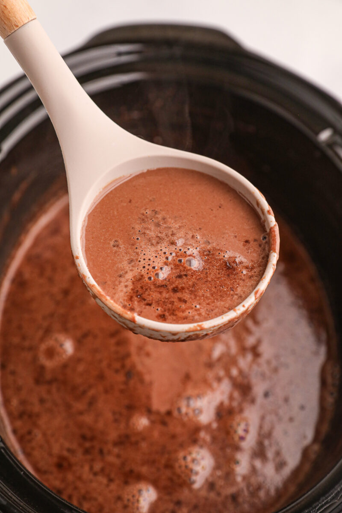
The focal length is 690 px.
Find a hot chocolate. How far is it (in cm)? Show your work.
Pixel: (175, 244)
Edges: (84, 231), (267, 260)
Span in pixels = √((267 − 84)² + (260 − 231)²) = 185 px
Actual span ≈ 8.0 cm
Distance from the camera = focal length × actual span ÷ span in pixels = 690 × 8.0 ÷ 185 = 29.8 cm
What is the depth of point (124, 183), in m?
0.310
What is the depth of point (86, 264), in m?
0.294
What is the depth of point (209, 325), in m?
0.275
